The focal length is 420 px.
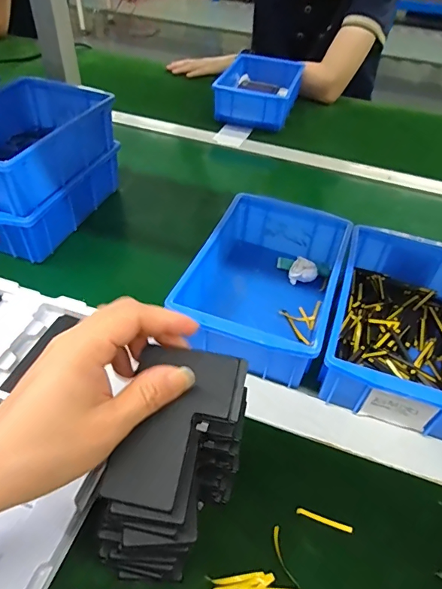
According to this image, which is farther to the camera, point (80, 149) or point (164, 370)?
point (80, 149)

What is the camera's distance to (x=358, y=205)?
65.7 cm

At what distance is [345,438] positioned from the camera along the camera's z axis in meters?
0.347

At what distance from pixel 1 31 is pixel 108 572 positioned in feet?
3.997

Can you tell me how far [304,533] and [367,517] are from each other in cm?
4.7

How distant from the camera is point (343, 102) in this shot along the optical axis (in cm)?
87.2

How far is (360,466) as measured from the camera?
330 mm

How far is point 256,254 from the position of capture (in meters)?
0.504

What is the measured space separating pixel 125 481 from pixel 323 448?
177 mm

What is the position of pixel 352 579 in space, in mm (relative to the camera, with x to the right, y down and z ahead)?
(85, 186, 275)

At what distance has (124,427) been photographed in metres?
0.224

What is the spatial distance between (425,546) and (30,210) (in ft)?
1.489

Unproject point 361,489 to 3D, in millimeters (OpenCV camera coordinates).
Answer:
(105, 146, 316)

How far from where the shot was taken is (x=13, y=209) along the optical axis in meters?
0.428

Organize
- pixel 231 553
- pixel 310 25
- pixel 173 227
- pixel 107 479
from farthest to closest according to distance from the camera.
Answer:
pixel 310 25 > pixel 173 227 > pixel 231 553 > pixel 107 479

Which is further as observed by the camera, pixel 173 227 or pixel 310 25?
pixel 310 25

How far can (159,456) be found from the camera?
0.763 feet

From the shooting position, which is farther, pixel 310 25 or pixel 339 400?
pixel 310 25

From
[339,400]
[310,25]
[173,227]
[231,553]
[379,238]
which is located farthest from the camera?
[310,25]

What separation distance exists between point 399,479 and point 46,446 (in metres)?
0.263

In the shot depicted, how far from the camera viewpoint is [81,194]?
515 mm

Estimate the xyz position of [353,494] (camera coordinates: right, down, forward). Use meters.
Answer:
(0.098, 0.148, 0.313)

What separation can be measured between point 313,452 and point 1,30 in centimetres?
120.5
